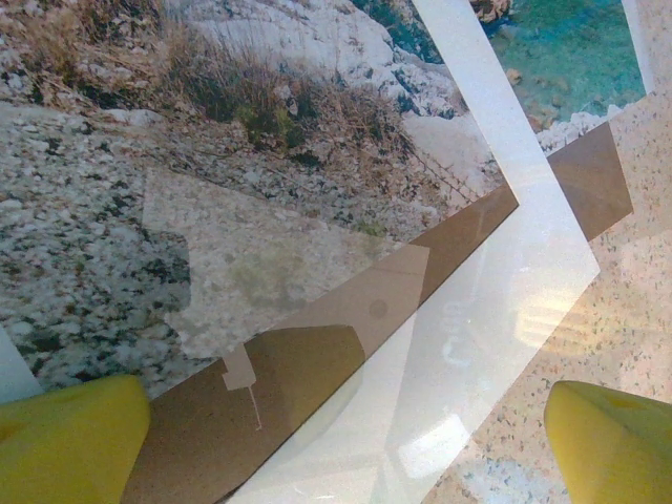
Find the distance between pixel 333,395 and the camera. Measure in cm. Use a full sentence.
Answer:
Pixel 333,395 appears at a camera distance of 11.5 cm.
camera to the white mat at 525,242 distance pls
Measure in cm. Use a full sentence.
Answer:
The z-distance from the camera to the white mat at 525,242 is 15.4 cm.
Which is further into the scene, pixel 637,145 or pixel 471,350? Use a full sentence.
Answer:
Of pixel 637,145 and pixel 471,350, the one with the larger depth is pixel 637,145.
